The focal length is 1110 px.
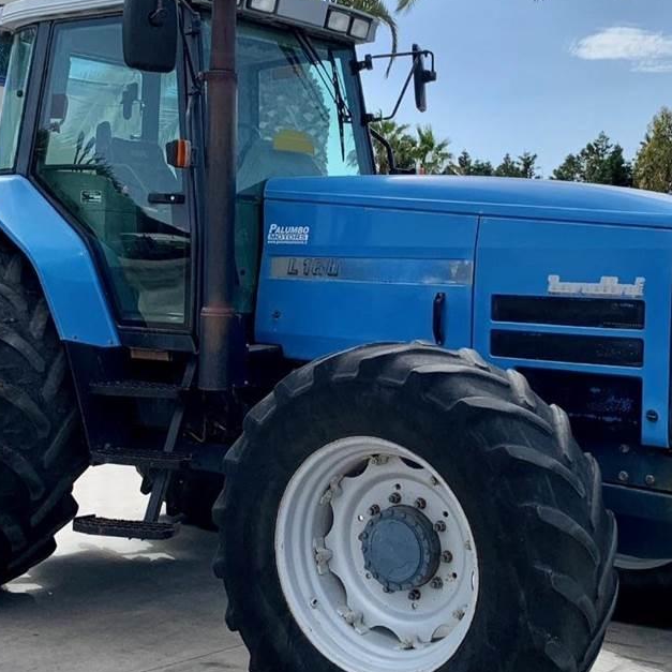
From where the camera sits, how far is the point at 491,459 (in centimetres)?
317

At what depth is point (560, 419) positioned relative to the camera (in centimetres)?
326

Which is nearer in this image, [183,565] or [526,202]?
[526,202]

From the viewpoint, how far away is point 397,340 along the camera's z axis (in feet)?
13.9

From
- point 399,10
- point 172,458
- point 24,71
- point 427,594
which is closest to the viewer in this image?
point 427,594

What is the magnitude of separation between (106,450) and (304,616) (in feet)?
4.51

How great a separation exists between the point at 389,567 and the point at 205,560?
8.03 ft

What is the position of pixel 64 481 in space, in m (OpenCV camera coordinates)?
(-1.14, 0.61, 4.68)

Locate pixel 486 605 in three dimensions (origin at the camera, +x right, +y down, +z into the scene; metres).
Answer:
(0.44, 0.78, 3.22)

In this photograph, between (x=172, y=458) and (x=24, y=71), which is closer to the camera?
(x=172, y=458)

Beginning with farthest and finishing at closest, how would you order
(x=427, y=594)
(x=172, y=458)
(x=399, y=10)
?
(x=399, y=10) > (x=172, y=458) > (x=427, y=594)

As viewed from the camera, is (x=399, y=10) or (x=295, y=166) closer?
(x=295, y=166)

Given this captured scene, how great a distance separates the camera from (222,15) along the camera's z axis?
4138 mm

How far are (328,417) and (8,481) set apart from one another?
1.75 meters

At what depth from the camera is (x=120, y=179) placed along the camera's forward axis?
483 cm

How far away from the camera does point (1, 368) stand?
15.0 ft

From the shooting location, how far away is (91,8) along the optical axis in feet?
16.2

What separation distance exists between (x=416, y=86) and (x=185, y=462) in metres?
2.15

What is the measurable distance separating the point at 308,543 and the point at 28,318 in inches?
68.6

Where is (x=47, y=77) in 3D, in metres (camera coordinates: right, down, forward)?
(-1.34, -1.20, 5.12)

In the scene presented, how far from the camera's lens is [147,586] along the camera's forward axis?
17.6ft

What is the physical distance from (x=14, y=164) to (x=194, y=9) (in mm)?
1245

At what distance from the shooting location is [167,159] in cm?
440
